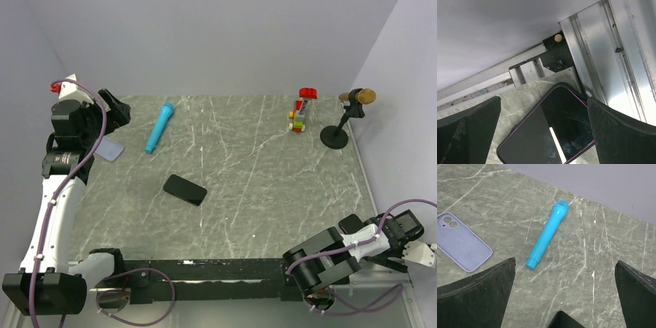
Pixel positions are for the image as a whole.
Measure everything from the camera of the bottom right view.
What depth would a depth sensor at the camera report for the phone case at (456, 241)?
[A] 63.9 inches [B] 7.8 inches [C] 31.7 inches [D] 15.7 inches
[D]
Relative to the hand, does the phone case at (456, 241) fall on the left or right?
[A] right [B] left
[B]
